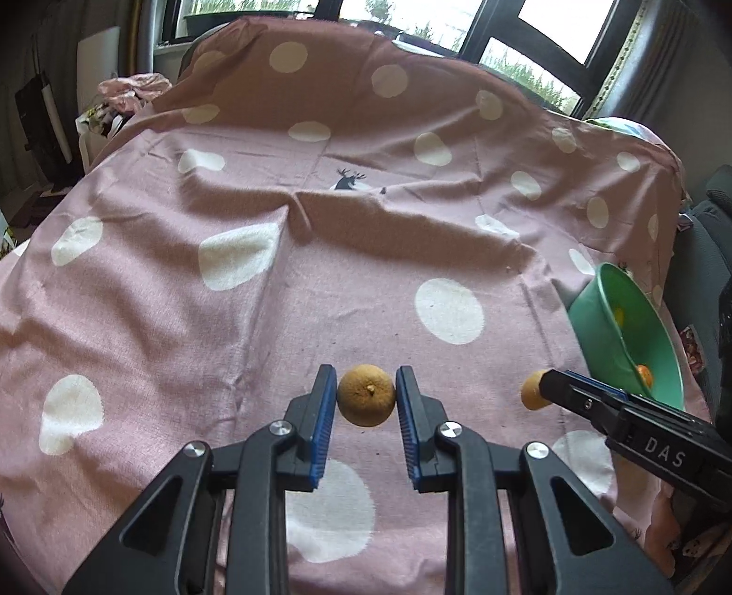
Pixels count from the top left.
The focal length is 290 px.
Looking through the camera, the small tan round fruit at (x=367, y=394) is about 4.6 in away.
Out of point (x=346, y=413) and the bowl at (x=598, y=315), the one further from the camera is the bowl at (x=598, y=315).
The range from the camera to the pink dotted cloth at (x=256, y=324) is 6.5 in.
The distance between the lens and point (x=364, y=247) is 10.4 in.
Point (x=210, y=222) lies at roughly 8.7 in from the camera.
